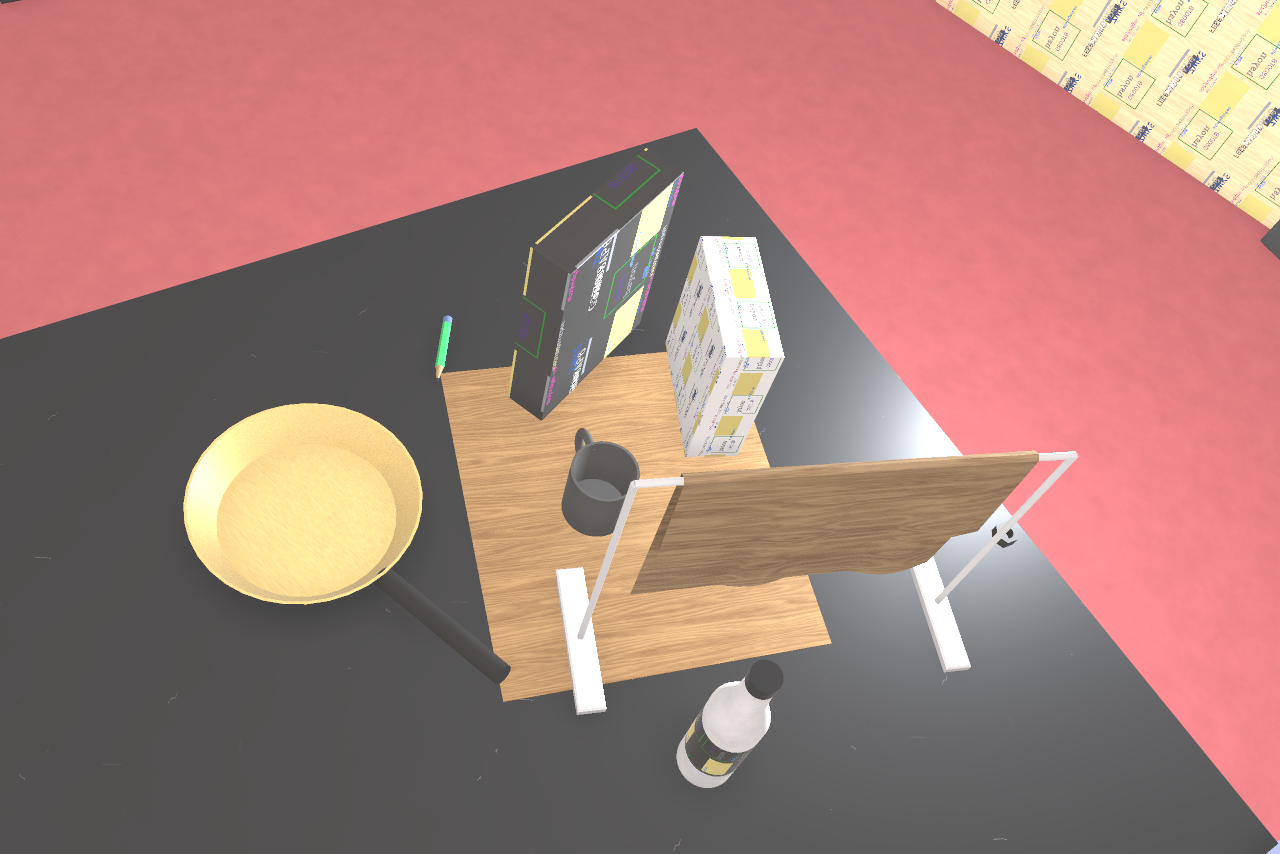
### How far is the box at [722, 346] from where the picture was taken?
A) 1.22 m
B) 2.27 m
A) 1.22 m

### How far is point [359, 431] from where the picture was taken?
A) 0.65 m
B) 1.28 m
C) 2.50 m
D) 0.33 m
B) 1.28 m

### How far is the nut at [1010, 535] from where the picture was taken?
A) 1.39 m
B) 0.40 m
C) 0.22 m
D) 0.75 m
A) 1.39 m

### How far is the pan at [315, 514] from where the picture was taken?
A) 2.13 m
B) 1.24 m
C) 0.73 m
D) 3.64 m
B) 1.24 m

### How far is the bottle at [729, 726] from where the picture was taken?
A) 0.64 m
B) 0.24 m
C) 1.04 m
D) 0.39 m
C) 1.04 m

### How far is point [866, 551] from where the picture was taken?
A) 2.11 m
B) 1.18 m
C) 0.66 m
B) 1.18 m

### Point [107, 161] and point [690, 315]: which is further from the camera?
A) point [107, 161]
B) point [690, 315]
A) point [107, 161]

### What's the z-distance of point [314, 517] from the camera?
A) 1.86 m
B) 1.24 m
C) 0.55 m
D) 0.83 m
B) 1.24 m

